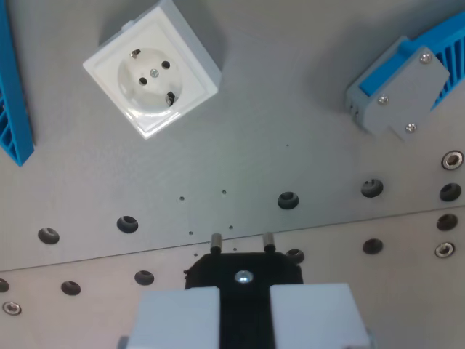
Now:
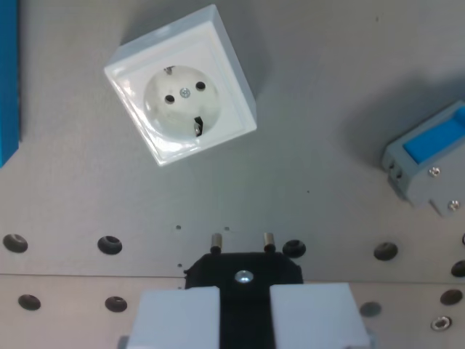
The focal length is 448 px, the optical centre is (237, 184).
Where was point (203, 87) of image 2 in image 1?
[168, 65]
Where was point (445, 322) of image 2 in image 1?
[448, 248]
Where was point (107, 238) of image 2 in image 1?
[125, 219]
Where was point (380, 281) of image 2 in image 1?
[374, 218]
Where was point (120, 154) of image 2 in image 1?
[118, 141]
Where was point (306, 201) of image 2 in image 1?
[288, 154]
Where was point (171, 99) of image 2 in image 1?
[144, 81]
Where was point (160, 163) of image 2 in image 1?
[145, 136]
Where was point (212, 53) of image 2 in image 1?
[165, 33]
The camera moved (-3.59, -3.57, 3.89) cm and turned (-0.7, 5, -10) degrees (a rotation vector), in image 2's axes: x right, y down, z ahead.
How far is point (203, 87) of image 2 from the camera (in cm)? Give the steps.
Match in image 1: (168, 65)
Lens distortion: small
Without the rotation = (168, 65) rotated by (0.7, -5, 10) degrees = (150, 43)
Shift in x = 150 - 203 = -53 px
Pixels from centre = 150 - 237 = -87 px
Depth = (focal length * move right - pixels from centre * move ahead) / shift = (448 * (-3.59) - (-87) * 3.89) / (-53) = (-1608.32 - (-338.43)) / (-53) = -1269.89 / (-53) = 24.0 cm
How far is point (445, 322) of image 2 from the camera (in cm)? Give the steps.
Match in image 1: (448, 248)
Lens distortion: small
Without the rotation = (448, 248) rotated by (0.7, -5, 10) degrees = (389, 271)
Shift in x = 389 - 445 = -56 px
Pixels from centre = 389 - 237 = 152 px
Depth = (focal length * move right - pixels from centre * move ahead) / shift = (448 * (-3.59) - 152 * 3.89) / (-56) = (-1608.32 - 591.28) / (-56) = -2199.6 / (-56) = 39.3 cm
